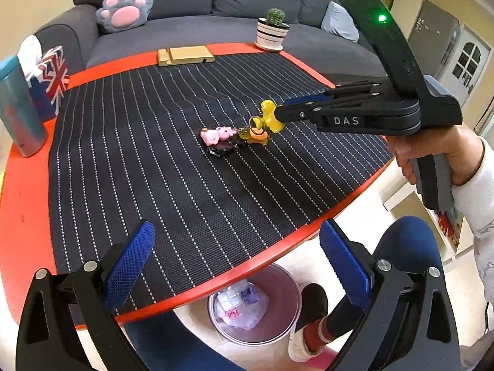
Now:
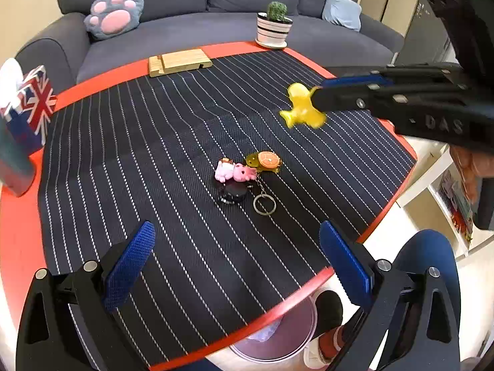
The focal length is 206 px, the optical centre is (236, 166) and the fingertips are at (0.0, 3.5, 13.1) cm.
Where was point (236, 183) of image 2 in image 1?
[227, 144]
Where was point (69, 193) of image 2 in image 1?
[80, 151]
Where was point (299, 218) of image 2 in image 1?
[283, 182]
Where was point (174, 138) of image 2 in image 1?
[179, 112]
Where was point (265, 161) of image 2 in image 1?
[255, 134]
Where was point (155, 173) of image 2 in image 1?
[160, 137]
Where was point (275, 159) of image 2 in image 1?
[264, 134]
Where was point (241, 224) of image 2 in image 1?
[233, 181]
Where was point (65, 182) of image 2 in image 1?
[77, 143]
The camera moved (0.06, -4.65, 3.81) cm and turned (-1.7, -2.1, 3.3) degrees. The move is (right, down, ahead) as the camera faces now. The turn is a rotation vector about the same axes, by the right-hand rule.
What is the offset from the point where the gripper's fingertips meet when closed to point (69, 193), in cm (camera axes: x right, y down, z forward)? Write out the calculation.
Match in image 1: (80, 151)
Lens distortion: too large to triangulate
Depth: about 18.9 cm
Right of the camera: about -20.6 cm
Down from the camera: about 3.3 cm
From the fingertips = (right, down, depth) - fingertips = (-20.6, 3.3, 18.9) - (0.0, 3.5, 13.1) = (-20.6, -0.2, 5.8) cm
Between the fingers? no
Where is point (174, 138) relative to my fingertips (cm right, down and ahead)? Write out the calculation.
Match in image 1: (179, 112)
Lens distortion: small
Corrected for the turn = (179, 112) rotated by (1.7, 2.1, -3.3) degrees = (183, 109)
Disparity in y = 109 - 138 = -29 px
Pixels from centre = 109 - 166 = -57 px
Depth = (focal length * move down - pixels from centre * move ahead) / disparity = (206 * (-4.65) - (-57) * 3.81) / (-29) = (-957.9 - (-217.17)) / (-29) = -740.73 / (-29) = 25.5 cm
Right of the camera: about -8.1 cm
Down from the camera: about -3.6 cm
From the fingertips = (right, down, depth) - fingertips = (-8.1, -3.6, 25.5) - (0.0, 3.5, 13.1) = (-8.1, -7.1, 12.4) cm
Between the fingers? no
